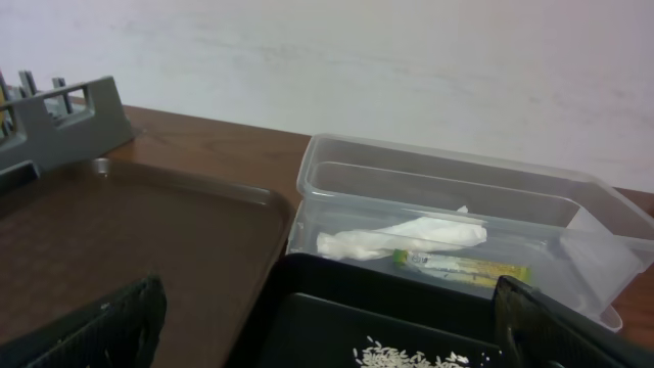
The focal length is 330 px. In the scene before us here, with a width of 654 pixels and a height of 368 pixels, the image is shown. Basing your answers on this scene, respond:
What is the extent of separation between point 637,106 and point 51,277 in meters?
0.797

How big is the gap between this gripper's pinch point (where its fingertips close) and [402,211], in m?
0.181

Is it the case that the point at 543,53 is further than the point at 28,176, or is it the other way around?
the point at 543,53

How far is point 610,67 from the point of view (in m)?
0.502

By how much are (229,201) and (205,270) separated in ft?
0.371

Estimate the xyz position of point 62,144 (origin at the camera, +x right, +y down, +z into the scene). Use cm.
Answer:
(-32.6, -4.8, 41.0)

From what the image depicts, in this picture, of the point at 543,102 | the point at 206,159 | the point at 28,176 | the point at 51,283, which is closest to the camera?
the point at 51,283

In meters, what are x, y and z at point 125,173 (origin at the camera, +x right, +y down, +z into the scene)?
(-0.258, -0.012, 0.428)

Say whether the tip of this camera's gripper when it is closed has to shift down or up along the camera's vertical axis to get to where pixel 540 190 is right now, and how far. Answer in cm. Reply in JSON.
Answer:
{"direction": "up", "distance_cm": 2.6}

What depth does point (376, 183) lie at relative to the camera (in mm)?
387

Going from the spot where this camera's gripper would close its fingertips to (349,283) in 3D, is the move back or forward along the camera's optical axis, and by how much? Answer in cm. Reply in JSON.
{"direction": "forward", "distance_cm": 19.4}

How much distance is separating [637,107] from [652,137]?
0.065 meters

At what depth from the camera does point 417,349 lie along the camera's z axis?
268 mm

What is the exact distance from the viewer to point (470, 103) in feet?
1.824

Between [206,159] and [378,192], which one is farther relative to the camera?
[206,159]

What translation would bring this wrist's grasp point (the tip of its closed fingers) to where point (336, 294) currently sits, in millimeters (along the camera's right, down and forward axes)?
(12, 65, 201)

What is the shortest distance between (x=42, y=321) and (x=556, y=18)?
0.692 m

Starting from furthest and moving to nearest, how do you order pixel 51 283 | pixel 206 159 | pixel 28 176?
pixel 206 159, pixel 28 176, pixel 51 283

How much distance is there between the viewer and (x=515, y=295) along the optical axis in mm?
84

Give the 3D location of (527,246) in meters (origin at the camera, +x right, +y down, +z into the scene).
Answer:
(0.170, 0.054, 0.275)

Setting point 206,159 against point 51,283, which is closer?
point 51,283

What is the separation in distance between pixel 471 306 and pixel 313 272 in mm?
135

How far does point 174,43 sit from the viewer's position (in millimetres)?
572

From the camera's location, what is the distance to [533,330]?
0.253 ft

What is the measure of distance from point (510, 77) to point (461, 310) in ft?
1.364

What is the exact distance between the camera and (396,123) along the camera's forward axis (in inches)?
23.19

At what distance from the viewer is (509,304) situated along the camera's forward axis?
87mm
